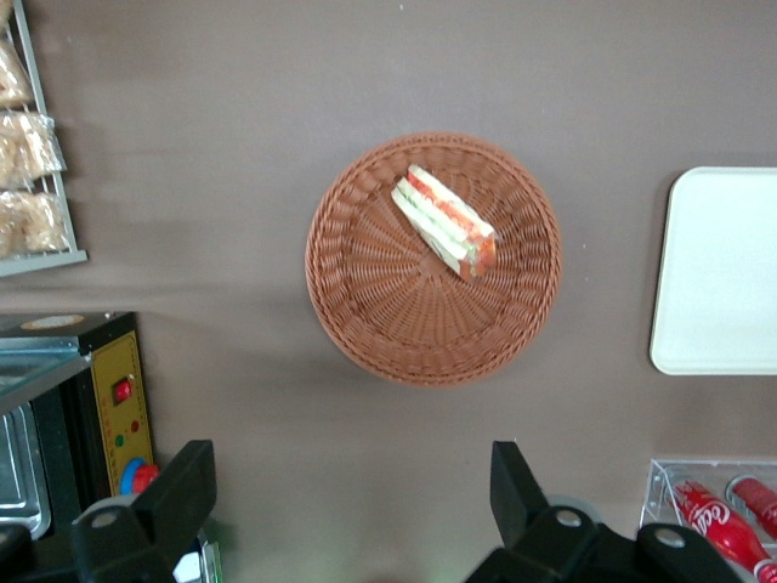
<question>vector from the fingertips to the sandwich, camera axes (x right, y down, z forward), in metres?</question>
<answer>[0.066, -0.132, 0.327]</answer>
